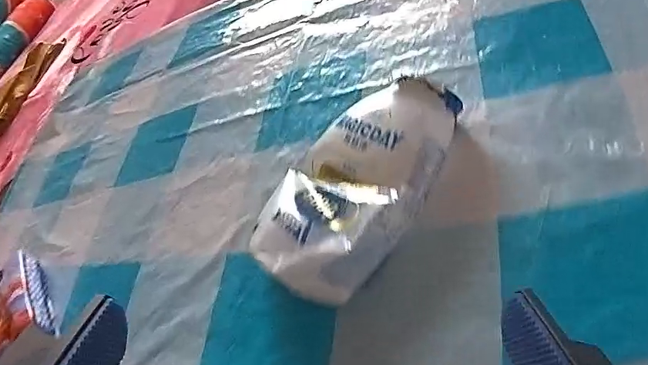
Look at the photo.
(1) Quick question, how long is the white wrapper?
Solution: 9.0 cm
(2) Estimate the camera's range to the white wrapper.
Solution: 16.4 cm
